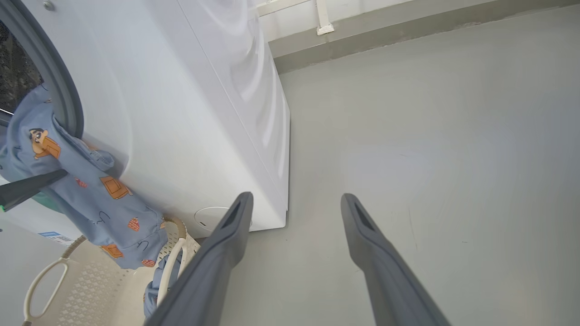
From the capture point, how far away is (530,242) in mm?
308

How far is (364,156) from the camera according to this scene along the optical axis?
20.09 inches

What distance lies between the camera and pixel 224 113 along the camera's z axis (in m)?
0.269

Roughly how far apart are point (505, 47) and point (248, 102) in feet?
2.529

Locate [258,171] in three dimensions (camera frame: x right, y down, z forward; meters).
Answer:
(-0.046, 0.016, 0.342)

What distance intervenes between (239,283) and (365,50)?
845 millimetres

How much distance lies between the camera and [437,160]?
0.446 metres

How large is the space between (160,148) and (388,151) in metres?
0.436

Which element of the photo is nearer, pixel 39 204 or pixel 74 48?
pixel 74 48

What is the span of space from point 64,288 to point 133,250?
6.58 inches

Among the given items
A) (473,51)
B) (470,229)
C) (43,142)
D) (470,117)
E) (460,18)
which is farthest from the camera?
(460,18)

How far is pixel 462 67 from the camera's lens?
2.034 ft

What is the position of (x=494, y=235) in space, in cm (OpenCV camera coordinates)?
(30.8, 11.2, 33.1)

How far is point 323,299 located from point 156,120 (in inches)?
13.37

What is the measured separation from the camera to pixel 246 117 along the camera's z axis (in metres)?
0.330

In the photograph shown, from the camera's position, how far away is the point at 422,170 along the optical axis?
1.449ft

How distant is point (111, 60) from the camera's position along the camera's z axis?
208 mm

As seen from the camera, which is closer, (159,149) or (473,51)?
(159,149)

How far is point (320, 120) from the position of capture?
64.3cm

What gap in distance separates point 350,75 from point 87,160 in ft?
2.372

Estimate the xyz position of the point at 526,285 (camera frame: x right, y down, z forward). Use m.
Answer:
(0.311, 0.164, 0.279)

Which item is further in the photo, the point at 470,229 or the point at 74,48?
the point at 470,229

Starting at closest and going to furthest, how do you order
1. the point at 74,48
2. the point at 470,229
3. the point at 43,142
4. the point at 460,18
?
the point at 74,48
the point at 43,142
the point at 470,229
the point at 460,18
